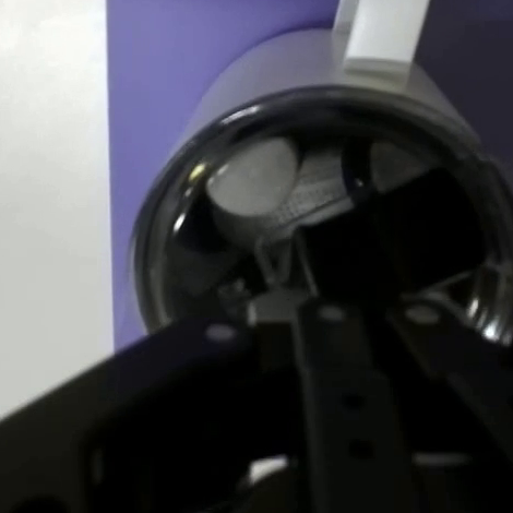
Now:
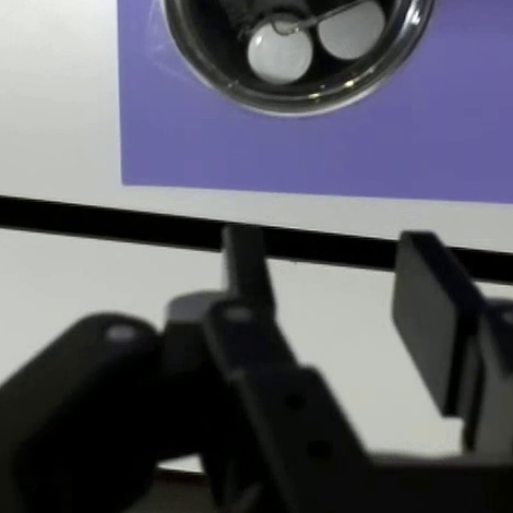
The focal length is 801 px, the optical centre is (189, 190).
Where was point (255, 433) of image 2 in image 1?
on the gripper
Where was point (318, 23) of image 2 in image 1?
hidden
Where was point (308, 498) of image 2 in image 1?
on the gripper
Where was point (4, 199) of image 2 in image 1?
out of view
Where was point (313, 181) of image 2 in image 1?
hidden
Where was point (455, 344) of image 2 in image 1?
on the gripper
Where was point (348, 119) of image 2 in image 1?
hidden
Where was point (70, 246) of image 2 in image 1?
out of view
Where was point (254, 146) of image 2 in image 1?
hidden
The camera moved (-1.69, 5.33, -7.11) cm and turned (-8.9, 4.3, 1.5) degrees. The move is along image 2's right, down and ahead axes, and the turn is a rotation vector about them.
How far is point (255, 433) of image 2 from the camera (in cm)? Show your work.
Same point in image 1: it moves with the camera, so can't triangulate
Estimated depth: about 9.1 cm
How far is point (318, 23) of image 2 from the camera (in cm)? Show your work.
Same point in image 1: hidden, so can't triangulate
Estimated depth: about 25.4 cm
